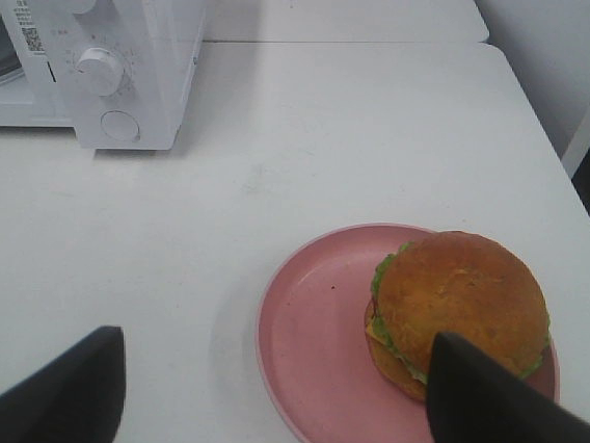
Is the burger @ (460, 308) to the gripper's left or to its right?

Relative to the end effector, the burger @ (460, 308) falls on the right.

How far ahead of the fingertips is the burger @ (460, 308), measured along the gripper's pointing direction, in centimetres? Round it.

Depth-wise, along the approach, the burger @ (460, 308) lies in front of the fingers by 16 centimetres.

